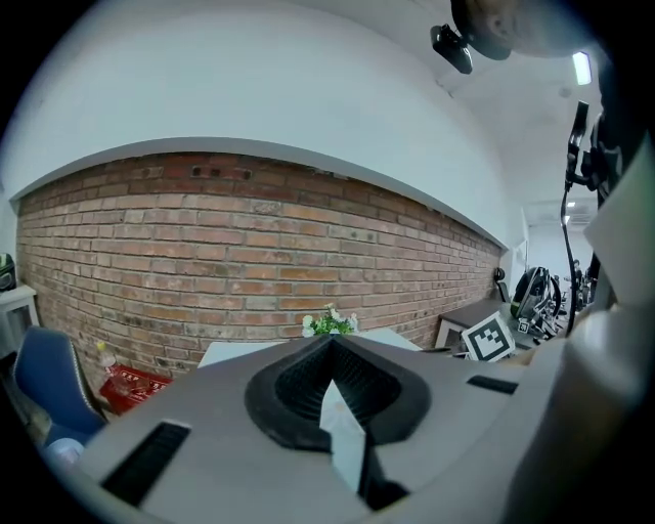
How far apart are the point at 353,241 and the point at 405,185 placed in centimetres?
32.1

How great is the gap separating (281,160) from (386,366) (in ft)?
2.13

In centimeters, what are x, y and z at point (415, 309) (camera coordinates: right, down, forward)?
(51.2, 28.4, 80.0)

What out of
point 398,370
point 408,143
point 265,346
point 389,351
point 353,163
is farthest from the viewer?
point 408,143

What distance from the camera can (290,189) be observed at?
0.53 metres

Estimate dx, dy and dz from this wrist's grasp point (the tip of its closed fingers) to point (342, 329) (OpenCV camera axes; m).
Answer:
(0.040, 0.154, 0.334)

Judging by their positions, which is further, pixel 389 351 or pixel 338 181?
pixel 338 181

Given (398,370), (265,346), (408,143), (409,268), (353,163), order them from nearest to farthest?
(398,370)
(353,163)
(265,346)
(408,143)
(409,268)

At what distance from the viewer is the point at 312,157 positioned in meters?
0.45

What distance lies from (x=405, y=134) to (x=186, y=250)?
100.8 cm

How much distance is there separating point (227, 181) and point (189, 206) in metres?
0.16

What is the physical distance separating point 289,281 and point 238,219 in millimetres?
285

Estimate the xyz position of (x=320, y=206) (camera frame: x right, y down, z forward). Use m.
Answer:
(-0.022, -0.211, 0.578)

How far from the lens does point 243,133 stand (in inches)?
13.30

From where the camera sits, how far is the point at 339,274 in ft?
2.04

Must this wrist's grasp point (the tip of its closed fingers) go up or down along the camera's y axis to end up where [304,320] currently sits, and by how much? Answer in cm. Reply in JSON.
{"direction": "down", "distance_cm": 12.4}

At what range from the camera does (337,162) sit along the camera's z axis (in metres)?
0.47

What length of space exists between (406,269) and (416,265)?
0.08m

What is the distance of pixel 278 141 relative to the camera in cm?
37.6

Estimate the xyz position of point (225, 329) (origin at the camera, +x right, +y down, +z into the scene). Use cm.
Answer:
(-37.1, 25.2, 48.2)

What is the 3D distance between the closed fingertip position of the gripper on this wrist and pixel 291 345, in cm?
3.6

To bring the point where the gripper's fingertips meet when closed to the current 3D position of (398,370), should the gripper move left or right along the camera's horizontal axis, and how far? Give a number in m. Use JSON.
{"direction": "right", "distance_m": 0.026}

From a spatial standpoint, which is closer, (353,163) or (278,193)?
(353,163)

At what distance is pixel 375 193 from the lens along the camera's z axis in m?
0.66

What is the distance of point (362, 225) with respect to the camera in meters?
0.65

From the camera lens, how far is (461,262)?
0.97 meters
